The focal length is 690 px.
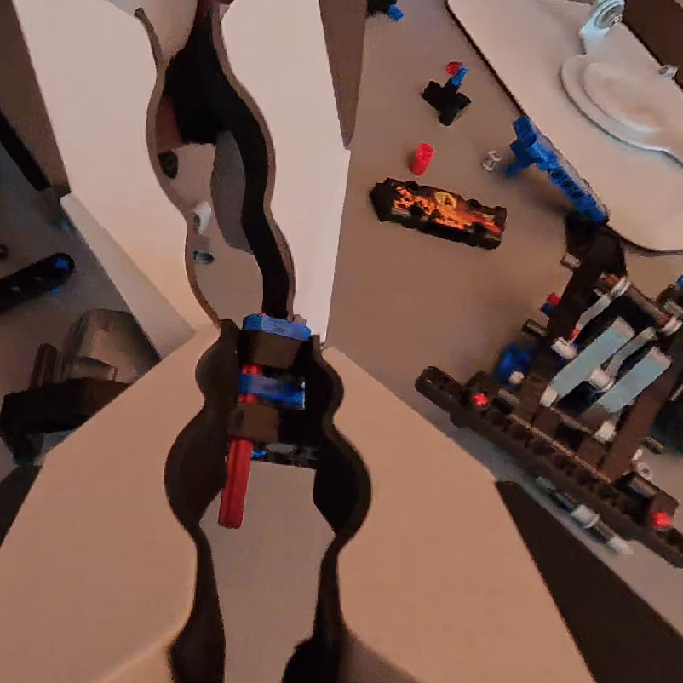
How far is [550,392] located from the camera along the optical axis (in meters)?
0.243

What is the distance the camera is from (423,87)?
0.395 meters

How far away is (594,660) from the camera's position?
0.070 meters

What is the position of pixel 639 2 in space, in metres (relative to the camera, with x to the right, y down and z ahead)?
(0.228, -0.263, 0.602)

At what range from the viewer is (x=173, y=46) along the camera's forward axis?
0.174 meters

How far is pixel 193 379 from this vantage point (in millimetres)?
111

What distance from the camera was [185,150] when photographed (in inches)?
11.36

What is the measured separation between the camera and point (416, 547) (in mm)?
81

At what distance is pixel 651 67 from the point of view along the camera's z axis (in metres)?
0.520

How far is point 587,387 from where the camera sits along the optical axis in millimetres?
258
